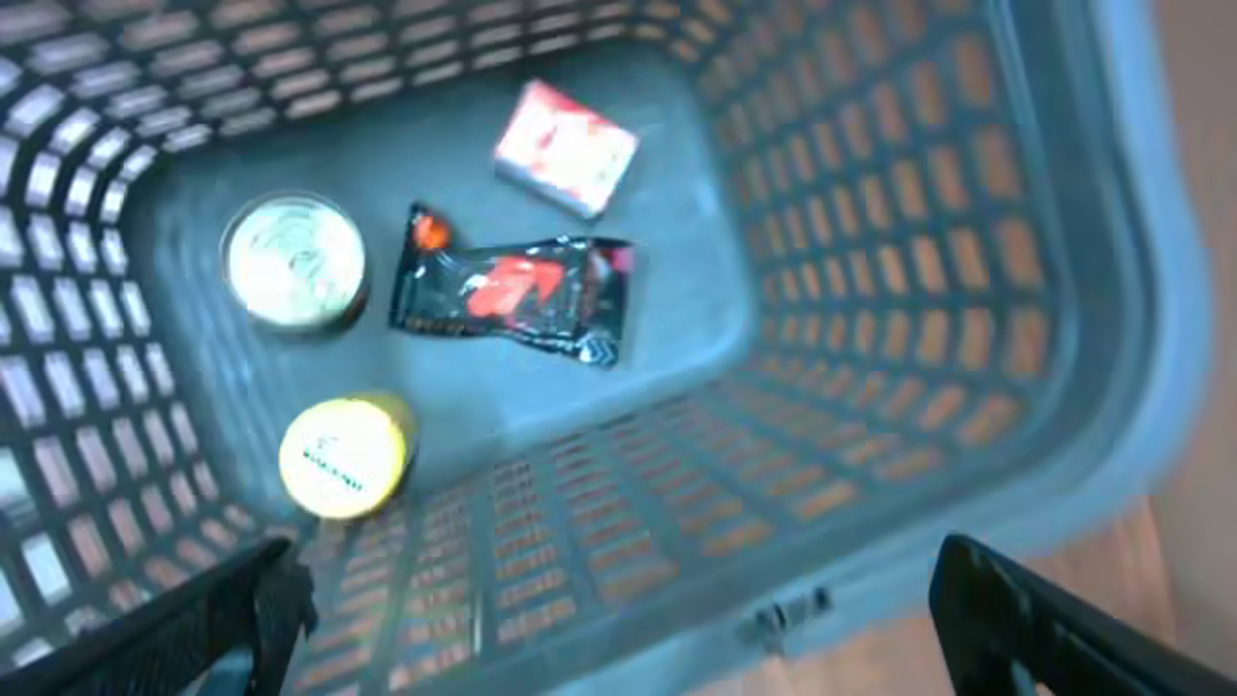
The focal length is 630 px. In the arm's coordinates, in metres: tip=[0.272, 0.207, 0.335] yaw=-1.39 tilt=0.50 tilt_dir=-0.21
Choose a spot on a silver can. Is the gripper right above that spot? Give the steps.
Silver can: at (292, 258)
Spot straight below the gripper: (517, 404)
Gap right in the image ≈ -0.128 m
Gap up in the image ≈ 0.084 m
Image right, in the arm's axes = (cos(yaw), sin(yaw)) = (cos(-1.39), sin(-1.39)) = (0.180, -0.984)
Image up, in the arm's axes = (-sin(yaw), cos(yaw)) = (0.984, 0.180)
Move = gap right × image right + gap up × image up = -0.128 × (0.180, -0.984) + 0.084 × (0.984, 0.180) = (0.060, 0.141) m
New position = tip + move = (0.272, 0.207) + (0.060, 0.141) = (0.332, 0.348) m
Length of the move = √(0.060² + 0.141²) = 0.153 m
Lined up (within 0.02 m)? 0.153 ≥ 0.02, so no
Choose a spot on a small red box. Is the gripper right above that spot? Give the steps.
Small red box: at (565, 149)
Spot straight below the gripper: (517, 404)
Gap right in the image ≈ 0.024 m
Gap up in the image ≈ 0.155 m
Image right, in the arm's axes = (cos(yaw), sin(yaw)) = (cos(-1.39), sin(-1.39)) = (0.180, -0.984)
Image up, in the arm's axes = (-sin(yaw), cos(yaw)) = (0.984, 0.180)
Move = gap right × image right + gap up × image up = 0.024 × (0.180, -0.984) + 0.155 × (0.984, 0.180) = (0.157, 0.004) m
New position = tip + move = (0.272, 0.207) + (0.157, 0.004) = (0.429, 0.211) m
Length of the move = √(0.157² + 0.004²) = 0.157 m
Lined up (within 0.02 m)? 0.157 ≥ 0.02, so no
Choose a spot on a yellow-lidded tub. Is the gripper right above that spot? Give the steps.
Yellow-lidded tub: at (345, 457)
Spot straight below the gripper: (517, 404)
Gap right in the image ≈ -0.087 m
Gap up in the image ≈ -0.019 m
Image right, in the arm's axes = (cos(yaw), sin(yaw)) = (cos(-1.39), sin(-1.39)) = (0.180, -0.984)
Image up, in the arm's axes = (-sin(yaw), cos(yaw)) = (0.984, 0.180)
Move = gap right × image right + gap up × image up = -0.087 × (0.180, -0.984) + (-0.019) × (0.984, 0.180) = (-0.034, 0.082) m
New position = tip + move = (0.272, 0.207) + (-0.034, 0.082) = (0.238, 0.289) m
Length of the move = √((-0.034)² + 0.082²) = 0.089 m
Lined up (within 0.02 m)? 0.089 ≥ 0.02, so no
